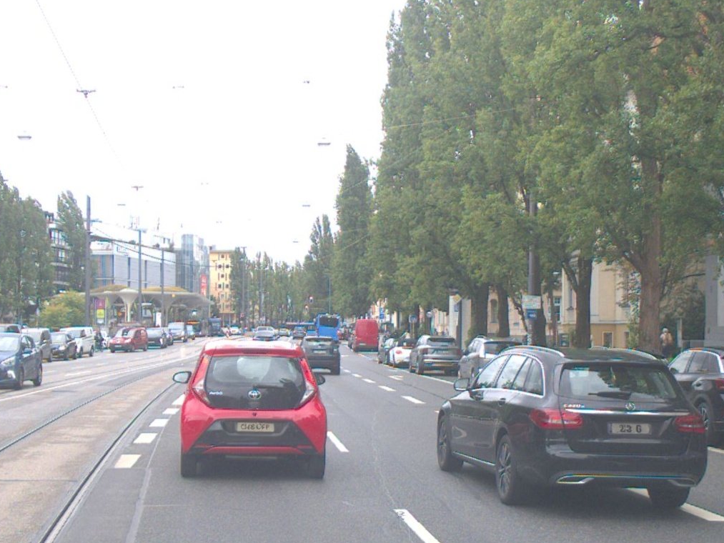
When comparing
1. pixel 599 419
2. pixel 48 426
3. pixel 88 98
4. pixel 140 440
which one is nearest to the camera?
pixel 599 419

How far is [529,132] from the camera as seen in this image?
1854 inches

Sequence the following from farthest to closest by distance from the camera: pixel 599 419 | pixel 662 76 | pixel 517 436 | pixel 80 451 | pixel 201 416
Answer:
pixel 662 76, pixel 80 451, pixel 201 416, pixel 517 436, pixel 599 419

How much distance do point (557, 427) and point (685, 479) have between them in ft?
3.80

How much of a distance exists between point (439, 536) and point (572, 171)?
28.3 meters

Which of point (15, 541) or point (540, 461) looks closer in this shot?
point (15, 541)

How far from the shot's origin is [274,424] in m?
12.0

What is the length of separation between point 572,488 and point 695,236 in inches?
1172

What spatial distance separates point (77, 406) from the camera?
2420 centimetres

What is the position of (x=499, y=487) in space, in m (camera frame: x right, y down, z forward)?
(1.48, 2.23, 12.45)

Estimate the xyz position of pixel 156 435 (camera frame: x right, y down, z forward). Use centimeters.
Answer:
(-315, 239, 1746)

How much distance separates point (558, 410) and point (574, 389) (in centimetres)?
22

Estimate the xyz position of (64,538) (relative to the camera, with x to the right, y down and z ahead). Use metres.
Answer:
(-2.24, 1.91, 8.54)

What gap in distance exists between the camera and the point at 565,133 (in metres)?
37.2

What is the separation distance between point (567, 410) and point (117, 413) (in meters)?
13.8

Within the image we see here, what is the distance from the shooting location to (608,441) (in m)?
9.77

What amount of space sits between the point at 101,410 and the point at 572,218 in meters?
19.1

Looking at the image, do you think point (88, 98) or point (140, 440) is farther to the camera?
point (88, 98)

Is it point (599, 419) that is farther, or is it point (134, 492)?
point (134, 492)

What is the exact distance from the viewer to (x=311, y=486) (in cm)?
1193

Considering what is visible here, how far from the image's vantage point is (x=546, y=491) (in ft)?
33.7

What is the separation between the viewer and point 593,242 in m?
38.6

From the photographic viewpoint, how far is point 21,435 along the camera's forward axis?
1730 cm
